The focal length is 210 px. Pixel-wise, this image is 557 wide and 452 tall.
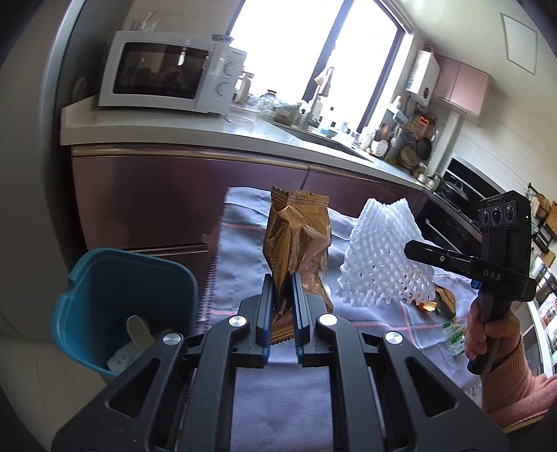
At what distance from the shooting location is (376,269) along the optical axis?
188 millimetres

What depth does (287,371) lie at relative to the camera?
164 millimetres

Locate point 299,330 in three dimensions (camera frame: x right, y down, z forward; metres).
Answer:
(0.007, 0.040, 0.075)

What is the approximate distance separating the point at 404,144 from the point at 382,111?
50.5cm

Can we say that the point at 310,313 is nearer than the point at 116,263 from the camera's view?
Yes

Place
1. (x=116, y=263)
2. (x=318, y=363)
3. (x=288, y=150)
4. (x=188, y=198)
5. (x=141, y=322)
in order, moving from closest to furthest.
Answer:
(x=318, y=363)
(x=116, y=263)
(x=141, y=322)
(x=188, y=198)
(x=288, y=150)

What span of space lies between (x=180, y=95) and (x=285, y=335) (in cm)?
66.4

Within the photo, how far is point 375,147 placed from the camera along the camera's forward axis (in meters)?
1.588

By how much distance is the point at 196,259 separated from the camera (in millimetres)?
636

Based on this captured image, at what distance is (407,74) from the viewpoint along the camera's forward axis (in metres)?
1.329

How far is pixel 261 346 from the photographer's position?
0.069m

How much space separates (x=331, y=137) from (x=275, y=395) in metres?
1.436

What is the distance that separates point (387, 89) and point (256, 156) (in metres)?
1.668

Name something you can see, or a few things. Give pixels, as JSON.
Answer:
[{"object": "net", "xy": [383, 256]}]

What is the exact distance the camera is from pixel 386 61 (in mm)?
1318

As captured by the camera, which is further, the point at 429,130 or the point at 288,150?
the point at 429,130

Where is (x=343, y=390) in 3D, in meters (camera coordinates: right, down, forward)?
(0.017, 0.046, 0.044)

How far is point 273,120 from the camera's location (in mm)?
1038
